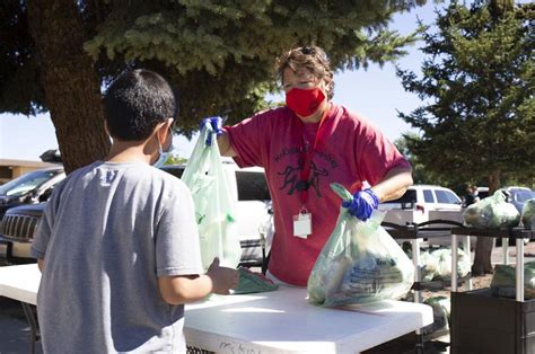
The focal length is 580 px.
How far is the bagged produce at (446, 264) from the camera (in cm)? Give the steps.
Endpoints: (435, 266), (471, 266)
Real span ≈ 30.8 cm
Span in pixels = 471 - 435 = 36 px
Depth = focal length * real span / span in pixels = 580 * 30.8 / 36 = 496.2 cm
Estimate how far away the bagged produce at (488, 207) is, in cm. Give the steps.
Endpoints: (462, 214), (520, 214)
Real span ≈ 35.2 cm
Span in pixels = 520 - 462 = 58 px
Depth = focal length * real span / span in pixels = 580 * 35.2 / 58 = 352.0 cm
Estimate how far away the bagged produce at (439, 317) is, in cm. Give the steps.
Endpoints: (437, 296), (437, 332)
Real span ≈ 34.3 cm
Span in pixels = 332 - 296 = 36 px
Depth = focal length * real span / span in pixels = 580 * 34.3 / 36 = 552.6 cm
